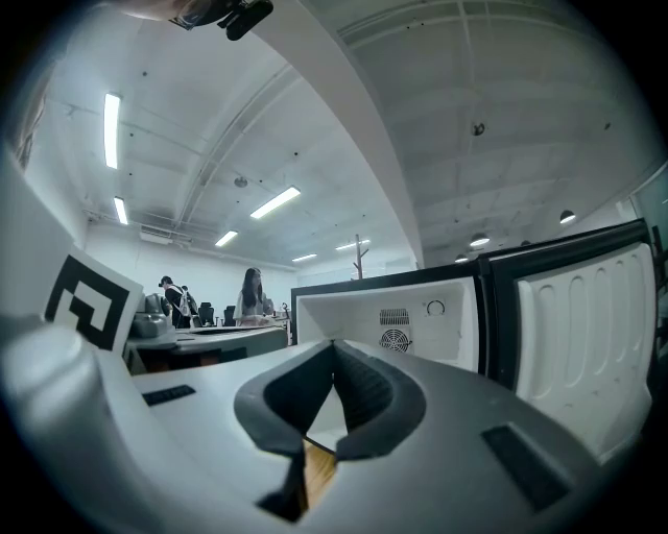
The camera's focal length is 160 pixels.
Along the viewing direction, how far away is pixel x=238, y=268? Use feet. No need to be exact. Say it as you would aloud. Seventeen feet
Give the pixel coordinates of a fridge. x=408, y=314
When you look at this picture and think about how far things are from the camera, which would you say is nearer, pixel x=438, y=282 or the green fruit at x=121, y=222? No green fruit in view
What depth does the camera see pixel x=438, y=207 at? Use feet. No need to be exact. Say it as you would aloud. Twelve feet
